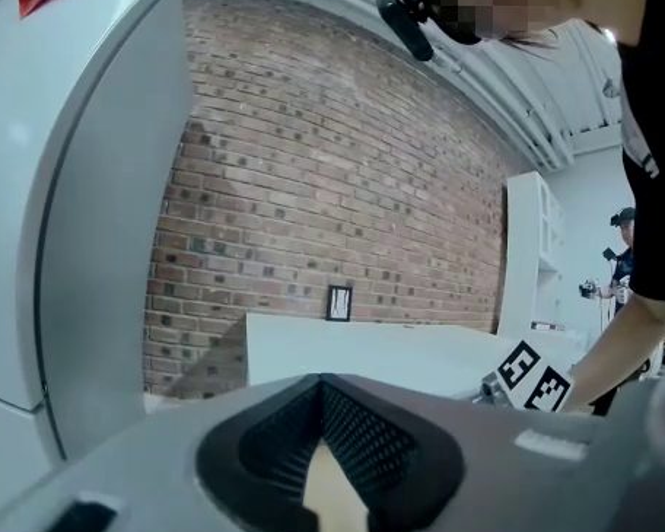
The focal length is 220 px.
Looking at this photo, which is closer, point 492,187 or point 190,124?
point 190,124

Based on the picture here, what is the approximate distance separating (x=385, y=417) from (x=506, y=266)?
76.65 inches

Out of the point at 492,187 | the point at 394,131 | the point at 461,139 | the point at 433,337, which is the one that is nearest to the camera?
the point at 433,337

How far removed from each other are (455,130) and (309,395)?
6.028ft

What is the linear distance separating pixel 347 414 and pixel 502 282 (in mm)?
2044

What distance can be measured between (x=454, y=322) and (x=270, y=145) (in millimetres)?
1437

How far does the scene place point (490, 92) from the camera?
132.1 cm

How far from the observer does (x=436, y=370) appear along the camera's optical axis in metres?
0.529

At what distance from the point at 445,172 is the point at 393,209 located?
0.538m

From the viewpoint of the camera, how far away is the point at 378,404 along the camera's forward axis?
0.076m

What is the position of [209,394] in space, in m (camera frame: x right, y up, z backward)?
(-0.491, -0.524, -0.733)

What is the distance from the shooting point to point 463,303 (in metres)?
1.341

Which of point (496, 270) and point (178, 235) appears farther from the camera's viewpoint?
point (496, 270)

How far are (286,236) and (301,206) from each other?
14.4 cm

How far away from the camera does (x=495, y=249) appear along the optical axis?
59.61 inches

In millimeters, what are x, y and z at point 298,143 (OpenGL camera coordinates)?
(-142, 531, -868)

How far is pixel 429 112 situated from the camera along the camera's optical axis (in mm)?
1215

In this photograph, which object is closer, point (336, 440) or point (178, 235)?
point (336, 440)

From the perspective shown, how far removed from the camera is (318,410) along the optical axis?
9.9 centimetres

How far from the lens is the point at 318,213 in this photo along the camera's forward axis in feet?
3.000

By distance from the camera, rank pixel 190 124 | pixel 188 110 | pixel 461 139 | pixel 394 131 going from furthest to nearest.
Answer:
pixel 461 139 > pixel 394 131 > pixel 190 124 > pixel 188 110

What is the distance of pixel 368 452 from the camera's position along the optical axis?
0.220 feet

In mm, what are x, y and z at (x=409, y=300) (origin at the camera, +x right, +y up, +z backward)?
(407, -185, -1133)
